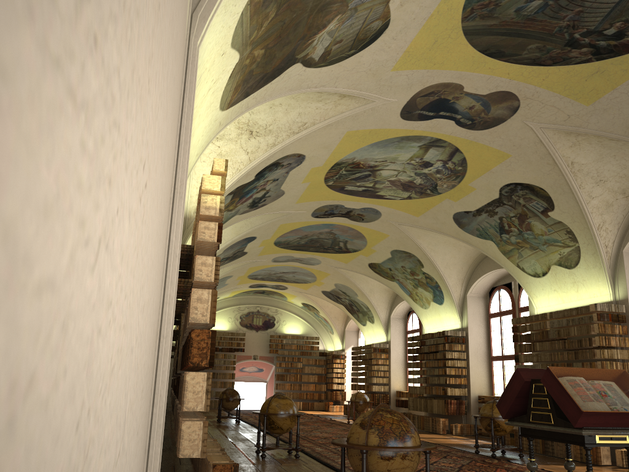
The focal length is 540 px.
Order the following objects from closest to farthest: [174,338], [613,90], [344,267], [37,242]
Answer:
[37,242] → [613,90] → [174,338] → [344,267]

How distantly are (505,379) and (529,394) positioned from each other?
514 inches

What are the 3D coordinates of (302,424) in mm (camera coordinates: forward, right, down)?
(22830, -502, 7436)

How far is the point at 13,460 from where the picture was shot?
1.28ft

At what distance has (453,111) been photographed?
11859mm

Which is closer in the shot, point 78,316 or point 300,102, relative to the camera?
point 78,316

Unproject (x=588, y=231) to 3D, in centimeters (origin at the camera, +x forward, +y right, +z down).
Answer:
(1407, 709, -40)

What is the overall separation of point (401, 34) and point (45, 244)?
29.8 feet

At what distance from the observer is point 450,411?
20.3 meters

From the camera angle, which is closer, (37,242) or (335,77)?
(37,242)

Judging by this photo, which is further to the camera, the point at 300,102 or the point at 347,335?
the point at 347,335

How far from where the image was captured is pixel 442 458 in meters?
13.1

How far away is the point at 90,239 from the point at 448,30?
933 cm

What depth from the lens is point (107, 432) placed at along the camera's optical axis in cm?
102

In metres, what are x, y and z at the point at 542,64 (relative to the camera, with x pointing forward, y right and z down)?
(10.02, 4.19, -3.35)

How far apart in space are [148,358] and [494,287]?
2028cm

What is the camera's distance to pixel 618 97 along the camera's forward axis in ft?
34.1

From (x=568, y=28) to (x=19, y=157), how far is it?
1036 cm

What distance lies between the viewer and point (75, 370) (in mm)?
618

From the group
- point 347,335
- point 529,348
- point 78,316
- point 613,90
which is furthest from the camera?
point 347,335

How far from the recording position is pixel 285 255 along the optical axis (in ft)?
83.8

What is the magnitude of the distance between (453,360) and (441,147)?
11197 millimetres

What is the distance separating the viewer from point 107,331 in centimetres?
88
